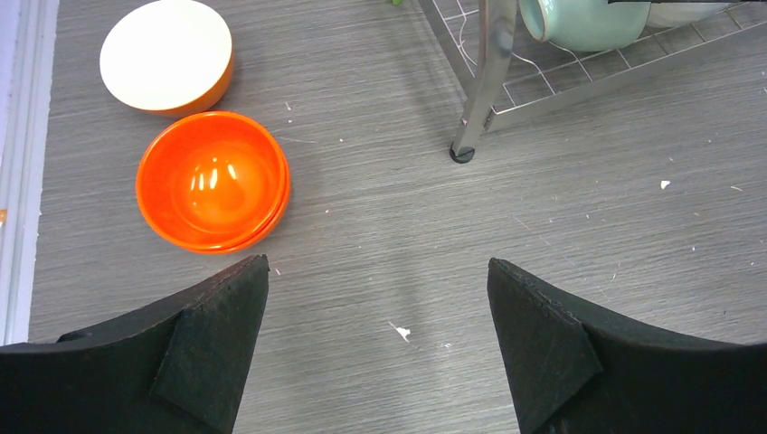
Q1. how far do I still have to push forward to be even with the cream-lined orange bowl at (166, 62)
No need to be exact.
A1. 25 centimetres

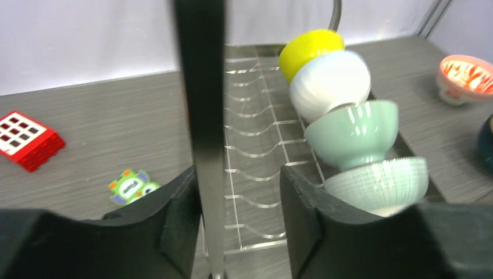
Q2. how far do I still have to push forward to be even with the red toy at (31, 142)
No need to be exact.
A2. 15 centimetres

